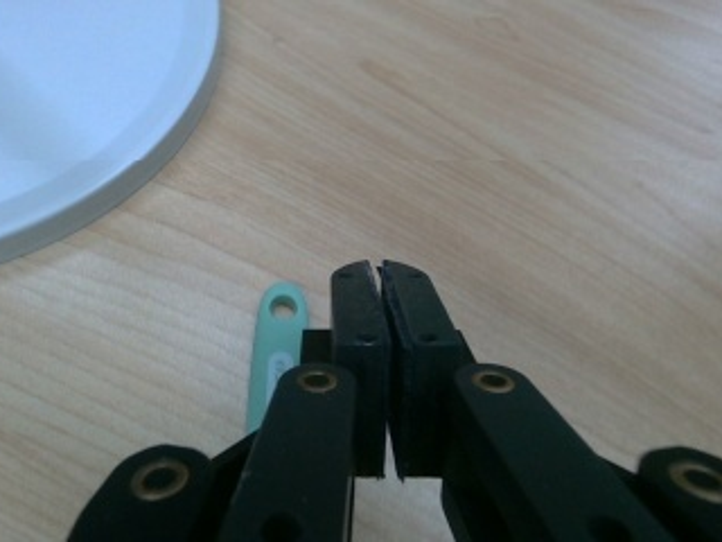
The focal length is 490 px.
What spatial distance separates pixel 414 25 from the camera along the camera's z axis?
209mm

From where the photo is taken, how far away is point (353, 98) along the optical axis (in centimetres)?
18.8

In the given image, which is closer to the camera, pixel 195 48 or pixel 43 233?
pixel 43 233

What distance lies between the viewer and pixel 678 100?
0.214 m

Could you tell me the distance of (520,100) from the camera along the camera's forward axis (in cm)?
20.1

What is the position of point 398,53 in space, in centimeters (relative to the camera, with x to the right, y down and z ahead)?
(1.5, -8.9, 20.1)

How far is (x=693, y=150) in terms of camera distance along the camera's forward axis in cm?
20.4

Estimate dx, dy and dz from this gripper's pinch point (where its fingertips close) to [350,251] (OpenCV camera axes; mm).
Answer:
(-6, -13, 49)

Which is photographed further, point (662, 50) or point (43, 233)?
point (662, 50)

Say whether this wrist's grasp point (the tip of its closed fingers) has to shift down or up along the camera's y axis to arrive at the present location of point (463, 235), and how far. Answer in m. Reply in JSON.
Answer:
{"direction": "up", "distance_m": 0.018}

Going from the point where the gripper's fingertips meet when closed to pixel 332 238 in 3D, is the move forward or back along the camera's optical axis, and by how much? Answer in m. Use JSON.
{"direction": "forward", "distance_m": 0.050}

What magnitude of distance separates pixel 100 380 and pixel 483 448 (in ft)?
0.377

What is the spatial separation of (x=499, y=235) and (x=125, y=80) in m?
0.140

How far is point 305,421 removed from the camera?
2.44 inches

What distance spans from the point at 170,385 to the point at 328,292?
54 mm

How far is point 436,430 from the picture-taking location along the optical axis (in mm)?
78

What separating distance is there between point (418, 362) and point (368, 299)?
1.8 cm

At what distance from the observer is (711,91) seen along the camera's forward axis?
220 millimetres

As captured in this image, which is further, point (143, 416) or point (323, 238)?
point (323, 238)

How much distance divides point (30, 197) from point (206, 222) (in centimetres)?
5.2

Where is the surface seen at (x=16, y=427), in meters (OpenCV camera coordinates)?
(-0.092, 0.042, 0.126)

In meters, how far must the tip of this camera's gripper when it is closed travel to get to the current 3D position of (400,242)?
0.057

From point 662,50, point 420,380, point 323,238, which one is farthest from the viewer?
point 662,50

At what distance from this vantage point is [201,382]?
0.453ft

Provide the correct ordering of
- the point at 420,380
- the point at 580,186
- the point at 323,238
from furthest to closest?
the point at 580,186
the point at 323,238
the point at 420,380

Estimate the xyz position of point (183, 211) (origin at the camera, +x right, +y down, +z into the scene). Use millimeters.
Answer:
(-59, -20, 159)

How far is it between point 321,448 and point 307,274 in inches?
4.01
